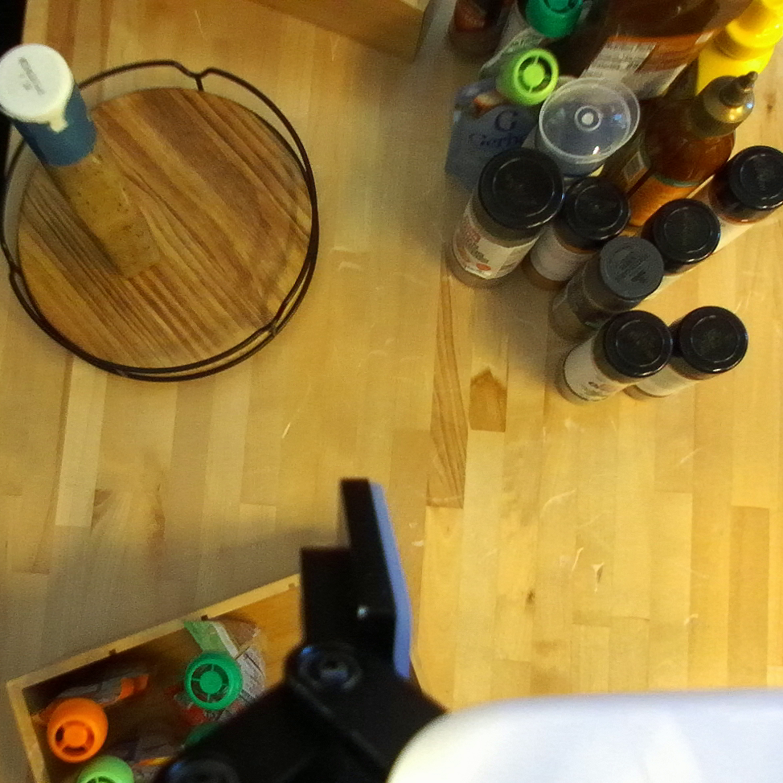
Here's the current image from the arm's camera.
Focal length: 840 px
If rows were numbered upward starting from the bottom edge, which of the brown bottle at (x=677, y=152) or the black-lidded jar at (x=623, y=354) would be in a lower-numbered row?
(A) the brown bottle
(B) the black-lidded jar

(B)

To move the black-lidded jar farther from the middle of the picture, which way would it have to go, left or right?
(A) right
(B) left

(A)

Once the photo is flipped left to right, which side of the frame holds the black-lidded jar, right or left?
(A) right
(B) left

(B)

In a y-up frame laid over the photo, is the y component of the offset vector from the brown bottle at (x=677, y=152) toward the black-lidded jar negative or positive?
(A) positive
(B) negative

(B)

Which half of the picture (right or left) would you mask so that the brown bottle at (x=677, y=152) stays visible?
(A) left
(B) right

(A)

